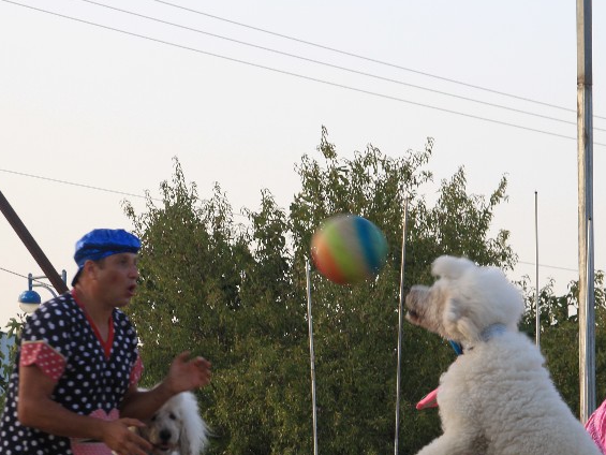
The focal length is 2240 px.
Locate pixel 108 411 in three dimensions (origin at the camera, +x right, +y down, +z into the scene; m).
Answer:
(-0.67, 0.63, 7.71)

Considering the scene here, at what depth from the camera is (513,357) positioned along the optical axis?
26.7 ft

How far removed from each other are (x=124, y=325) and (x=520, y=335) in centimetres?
152

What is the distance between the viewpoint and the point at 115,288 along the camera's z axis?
7.68m

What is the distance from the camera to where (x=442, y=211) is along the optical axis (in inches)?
1620

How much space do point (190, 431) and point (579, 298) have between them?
25.5ft

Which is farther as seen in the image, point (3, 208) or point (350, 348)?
point (350, 348)

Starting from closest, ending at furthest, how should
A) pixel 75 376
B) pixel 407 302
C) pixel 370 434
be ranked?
pixel 75 376 < pixel 407 302 < pixel 370 434

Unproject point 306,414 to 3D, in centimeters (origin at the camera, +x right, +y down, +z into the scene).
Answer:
(5, 307, 3674)

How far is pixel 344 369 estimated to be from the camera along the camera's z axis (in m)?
37.2

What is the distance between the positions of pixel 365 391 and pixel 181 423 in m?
27.2

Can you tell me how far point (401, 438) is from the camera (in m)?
35.7

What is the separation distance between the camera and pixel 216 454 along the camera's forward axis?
4141 cm

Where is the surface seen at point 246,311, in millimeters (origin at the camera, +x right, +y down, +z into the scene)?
(-1100, 1630, 43469)

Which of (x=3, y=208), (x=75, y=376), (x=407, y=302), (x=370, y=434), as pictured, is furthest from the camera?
(x=370, y=434)

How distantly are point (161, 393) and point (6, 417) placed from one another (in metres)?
0.56

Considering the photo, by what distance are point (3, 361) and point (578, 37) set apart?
1072cm

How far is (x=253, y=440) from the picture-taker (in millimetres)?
40310

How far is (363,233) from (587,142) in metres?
6.81

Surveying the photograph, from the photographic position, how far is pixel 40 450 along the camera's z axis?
7.25 meters

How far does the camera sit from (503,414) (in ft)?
26.2

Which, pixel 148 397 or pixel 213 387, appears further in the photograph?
pixel 213 387

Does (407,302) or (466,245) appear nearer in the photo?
(407,302)
